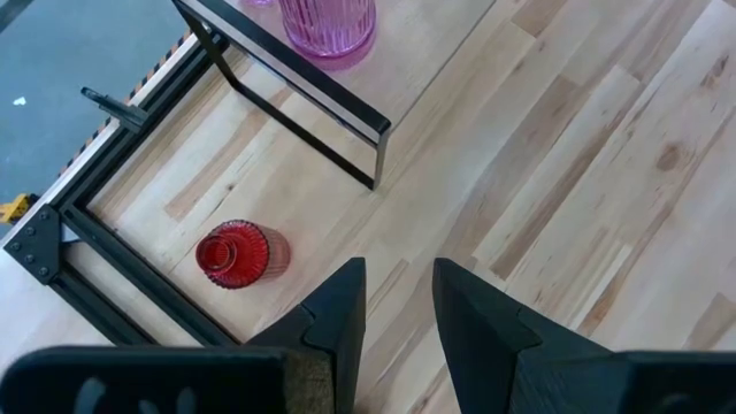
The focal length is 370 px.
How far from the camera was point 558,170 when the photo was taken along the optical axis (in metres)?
0.409

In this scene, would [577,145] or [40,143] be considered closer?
[577,145]

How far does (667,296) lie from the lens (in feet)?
1.278

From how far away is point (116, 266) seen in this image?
378mm

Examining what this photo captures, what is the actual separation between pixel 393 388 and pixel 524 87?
358mm

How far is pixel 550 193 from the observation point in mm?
405

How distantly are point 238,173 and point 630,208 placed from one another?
1.415ft

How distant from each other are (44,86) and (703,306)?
184.6 centimetres

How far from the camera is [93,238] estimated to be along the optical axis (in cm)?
38.1

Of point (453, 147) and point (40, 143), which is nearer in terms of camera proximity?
point (453, 147)

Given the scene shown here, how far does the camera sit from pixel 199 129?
0.417 meters

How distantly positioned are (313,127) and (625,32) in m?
0.380

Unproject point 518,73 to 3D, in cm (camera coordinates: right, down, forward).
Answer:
(16.9, -15.7, 42.5)

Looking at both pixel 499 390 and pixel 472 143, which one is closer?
pixel 499 390

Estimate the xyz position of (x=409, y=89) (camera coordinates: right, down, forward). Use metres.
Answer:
(0.028, -0.087, 0.267)

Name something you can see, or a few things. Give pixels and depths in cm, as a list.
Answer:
- red vase [234, 255]: 28.4 cm

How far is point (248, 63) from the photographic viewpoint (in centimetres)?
42.7

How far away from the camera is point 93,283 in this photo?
0.391 m
